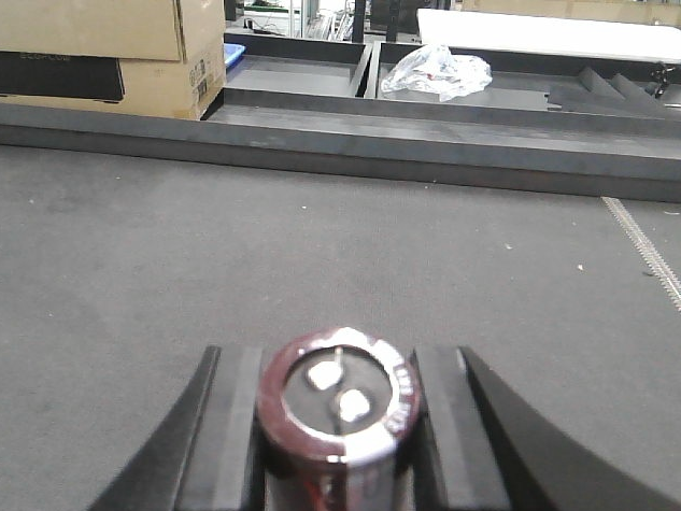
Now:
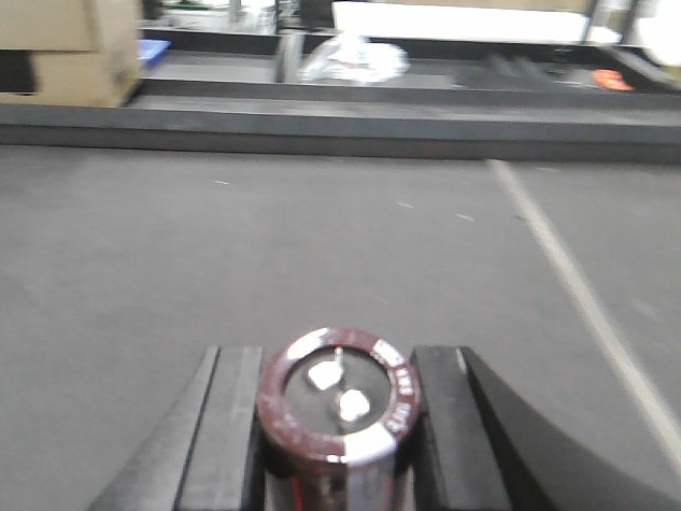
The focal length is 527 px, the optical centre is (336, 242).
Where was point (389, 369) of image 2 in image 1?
moved
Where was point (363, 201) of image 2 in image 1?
[459, 239]
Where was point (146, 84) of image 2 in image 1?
[226, 93]
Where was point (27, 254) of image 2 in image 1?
[100, 280]
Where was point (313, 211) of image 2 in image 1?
[404, 248]
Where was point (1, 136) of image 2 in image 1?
[82, 143]
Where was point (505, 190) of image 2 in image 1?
[624, 236]
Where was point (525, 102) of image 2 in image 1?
[639, 130]
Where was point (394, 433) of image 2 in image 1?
moved
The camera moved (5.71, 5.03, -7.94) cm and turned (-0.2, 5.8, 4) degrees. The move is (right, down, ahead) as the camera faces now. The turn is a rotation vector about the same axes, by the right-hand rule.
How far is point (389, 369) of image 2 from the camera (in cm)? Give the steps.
Match in image 1: it moved, so can't triangulate
Depth ≈ 10.3 cm
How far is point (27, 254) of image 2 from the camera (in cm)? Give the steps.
Match in image 1: (100, 280)
Lens distortion: small
Without the rotation = (100, 280) rotated by (0.2, -5.8, -4) degrees = (36, 299)
Parallax in y = 299 − 254 = 45 px
Pixels from centre = 299 − 242 = 57 px
Depth = (focal length × move down − pixels from centre × move ahead) ÷ parallax = (527 × 5.03 − 57 × (-7.94)) ÷ 45 = (2650.81 − (-452.58)) ÷ 45 = 3103.39 ÷ 45 = 69.0 cm
